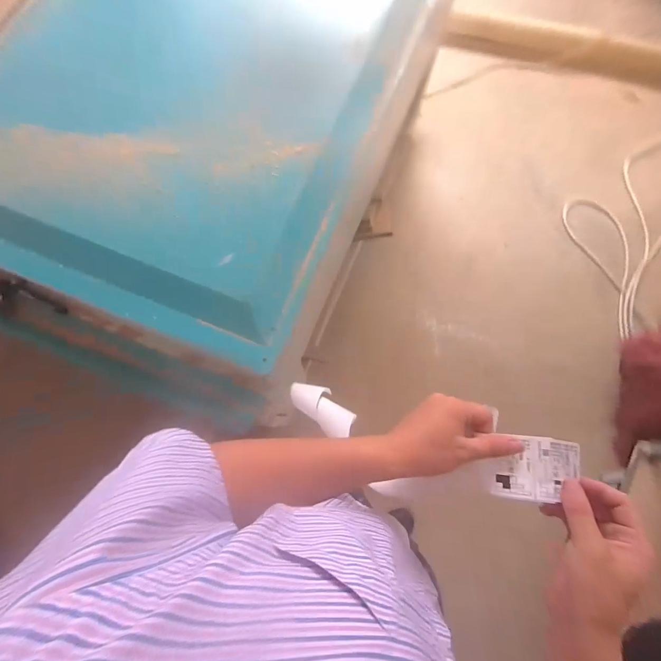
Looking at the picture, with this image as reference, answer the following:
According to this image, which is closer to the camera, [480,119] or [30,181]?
[30,181]

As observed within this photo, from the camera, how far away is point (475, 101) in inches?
62.53

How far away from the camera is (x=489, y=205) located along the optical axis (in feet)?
5.453

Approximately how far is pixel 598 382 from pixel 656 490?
1.626ft

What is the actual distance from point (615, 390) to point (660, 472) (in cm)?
42.5

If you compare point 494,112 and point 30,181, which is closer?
point 30,181

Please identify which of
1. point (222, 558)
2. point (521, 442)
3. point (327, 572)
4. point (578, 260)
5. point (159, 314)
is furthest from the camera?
point (578, 260)

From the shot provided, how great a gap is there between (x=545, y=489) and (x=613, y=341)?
147.1 cm

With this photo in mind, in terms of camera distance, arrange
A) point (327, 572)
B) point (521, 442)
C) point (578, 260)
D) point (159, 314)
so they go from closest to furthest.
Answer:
point (327, 572), point (521, 442), point (159, 314), point (578, 260)

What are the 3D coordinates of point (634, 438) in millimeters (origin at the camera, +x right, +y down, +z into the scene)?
(1154, 410, 1377)

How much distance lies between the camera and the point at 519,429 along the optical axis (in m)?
1.704

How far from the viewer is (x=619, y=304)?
148.0cm

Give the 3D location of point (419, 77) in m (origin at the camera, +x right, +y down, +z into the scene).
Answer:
(0.278, -0.784, 1.126)

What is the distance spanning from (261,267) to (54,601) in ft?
1.681

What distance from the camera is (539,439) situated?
1.229ft

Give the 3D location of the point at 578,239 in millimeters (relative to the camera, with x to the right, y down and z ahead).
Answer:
(1104, -405, 1615)

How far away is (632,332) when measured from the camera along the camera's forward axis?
1.464m

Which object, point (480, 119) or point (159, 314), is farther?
point (480, 119)

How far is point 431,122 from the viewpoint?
1622mm

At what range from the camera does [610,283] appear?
150.3 cm

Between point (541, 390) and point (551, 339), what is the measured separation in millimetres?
240

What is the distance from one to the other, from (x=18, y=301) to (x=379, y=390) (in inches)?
40.27

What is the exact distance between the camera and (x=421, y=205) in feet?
5.538
